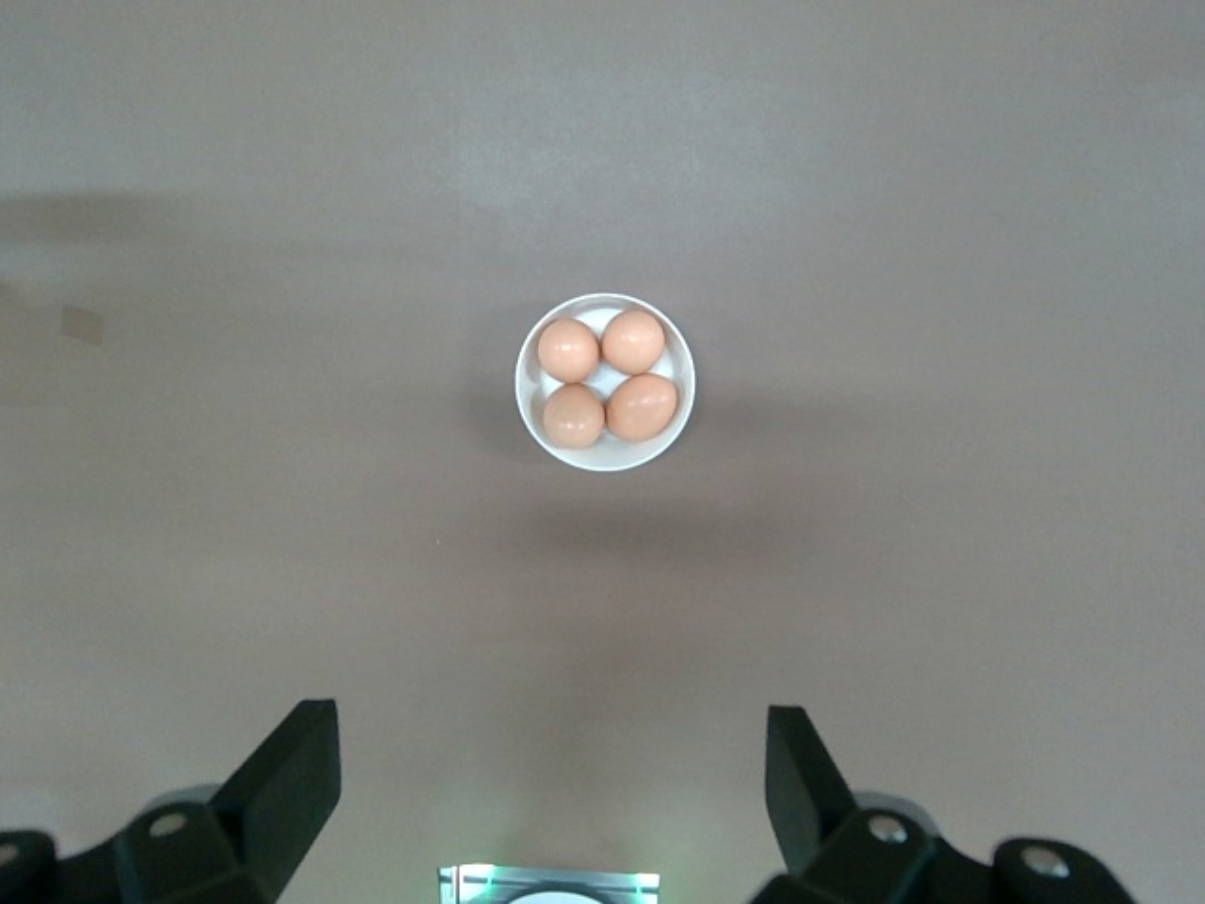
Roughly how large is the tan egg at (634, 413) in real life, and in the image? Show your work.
Actual size: about 5.1 cm
Edge pixels: (614, 434), (667, 380)
Apparent size = sqrt((667 - 614)^2 + (434 - 380)^2) = 76 px
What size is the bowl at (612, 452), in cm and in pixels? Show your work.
Actual size: about 12.1 cm
Edge pixels: (605, 292), (605, 471)
Apparent size = 471 - 292 = 179 px
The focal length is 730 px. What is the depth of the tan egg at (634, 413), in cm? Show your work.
Depth = focal length * actual size / apparent size = 730 * 5.1 / 76 = 49.0 cm
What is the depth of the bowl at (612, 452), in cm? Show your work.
Depth = focal length * actual size / apparent size = 730 * 12.1 / 179 = 49.3 cm
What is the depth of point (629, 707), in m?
0.598
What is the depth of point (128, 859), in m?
0.099
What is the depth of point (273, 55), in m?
0.478
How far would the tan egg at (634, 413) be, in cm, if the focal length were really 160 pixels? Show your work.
Depth = focal length * actual size / apparent size = 160 * 5.1 / 76 = 10.7 cm
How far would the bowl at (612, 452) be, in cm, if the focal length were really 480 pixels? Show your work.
Depth = focal length * actual size / apparent size = 480 * 12.1 / 179 = 32.4 cm
